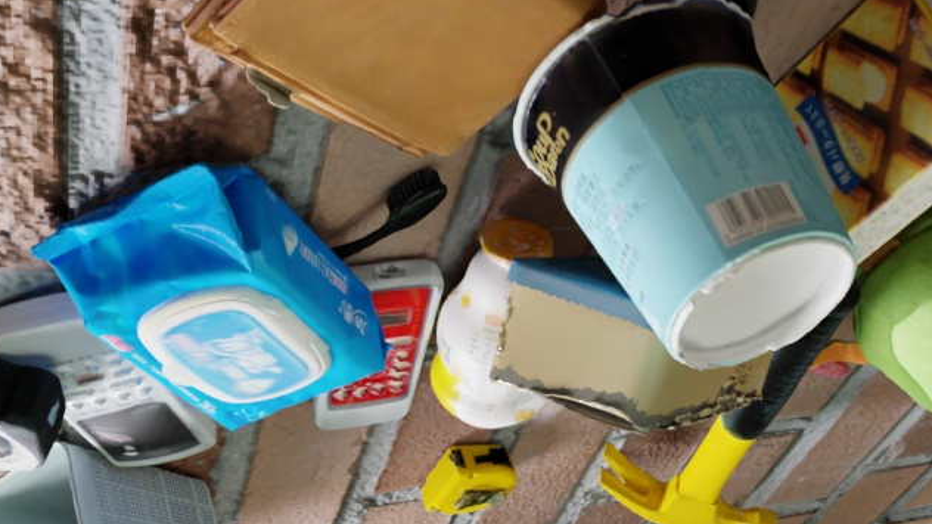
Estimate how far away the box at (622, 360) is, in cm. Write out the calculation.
Edge pixels: (509, 296), (759, 396)
Actual size ≈ 12.8 cm
Size in pixels = √((759 - 509)² + (396 - 296)²) = 269 px
Focal length ≈ 1350 px
Distance = focal length × actual size / size in pixels = 1350 × 12.8 / 269 = 64.2 cm
